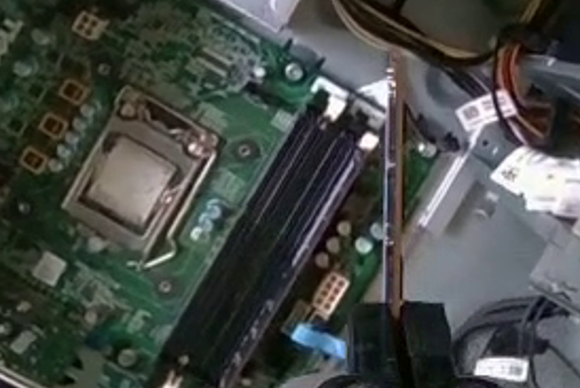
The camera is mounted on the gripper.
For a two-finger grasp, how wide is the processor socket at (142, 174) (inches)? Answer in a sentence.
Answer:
A grasp on the processor socket at (142, 174) requires a jaw opening of about 2.0 in.
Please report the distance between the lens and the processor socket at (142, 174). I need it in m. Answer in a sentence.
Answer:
The processor socket at (142, 174) sits 0.385 m from the camera.
